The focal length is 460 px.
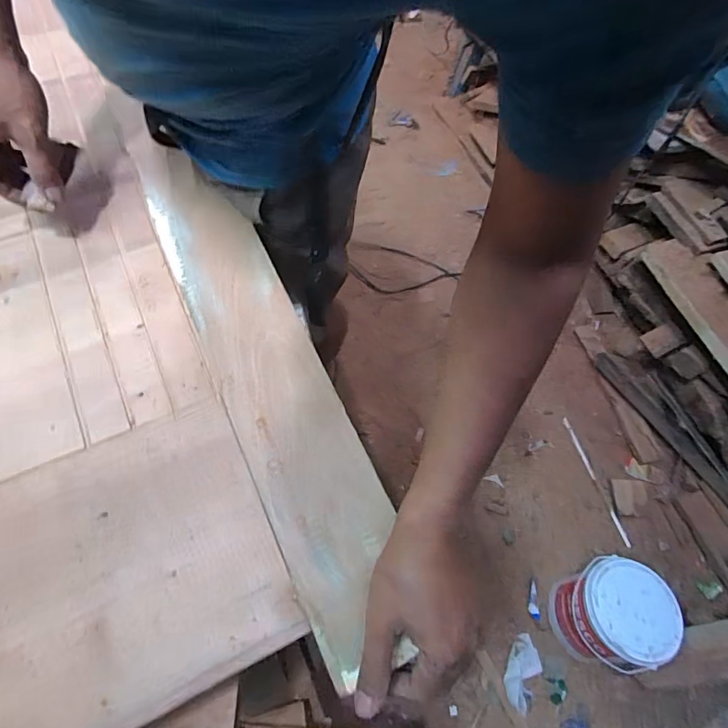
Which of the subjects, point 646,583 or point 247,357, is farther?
point 646,583

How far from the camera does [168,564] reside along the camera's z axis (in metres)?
0.370

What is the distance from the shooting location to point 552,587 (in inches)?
41.78

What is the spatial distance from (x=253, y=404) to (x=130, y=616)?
0.632 feet

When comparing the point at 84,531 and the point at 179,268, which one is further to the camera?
the point at 179,268

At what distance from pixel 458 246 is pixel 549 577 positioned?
107.5 cm

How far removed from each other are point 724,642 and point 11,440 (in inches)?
47.33

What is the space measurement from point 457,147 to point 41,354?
1.669m

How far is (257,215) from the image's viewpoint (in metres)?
0.510

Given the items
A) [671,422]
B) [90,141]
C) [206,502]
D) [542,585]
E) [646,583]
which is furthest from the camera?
[671,422]

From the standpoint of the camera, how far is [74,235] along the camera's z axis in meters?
0.514

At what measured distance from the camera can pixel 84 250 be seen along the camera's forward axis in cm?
50.7

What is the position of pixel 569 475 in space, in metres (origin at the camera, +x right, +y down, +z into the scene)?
(0.545, 0.296, 1.206)

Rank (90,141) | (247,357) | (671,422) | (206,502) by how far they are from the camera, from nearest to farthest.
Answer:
(206,502), (247,357), (90,141), (671,422)

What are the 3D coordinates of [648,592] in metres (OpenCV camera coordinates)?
(0.553, 0.444, 0.886)

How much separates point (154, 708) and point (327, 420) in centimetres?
24.8

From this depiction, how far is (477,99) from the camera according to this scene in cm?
174.4

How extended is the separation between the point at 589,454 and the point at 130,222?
1199mm

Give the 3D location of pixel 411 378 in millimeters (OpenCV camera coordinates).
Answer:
(132, 40, 1269)

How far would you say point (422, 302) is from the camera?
1.442m

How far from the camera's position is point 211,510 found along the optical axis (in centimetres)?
39.2

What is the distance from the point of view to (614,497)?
118.9cm

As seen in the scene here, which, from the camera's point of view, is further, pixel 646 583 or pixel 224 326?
pixel 646 583
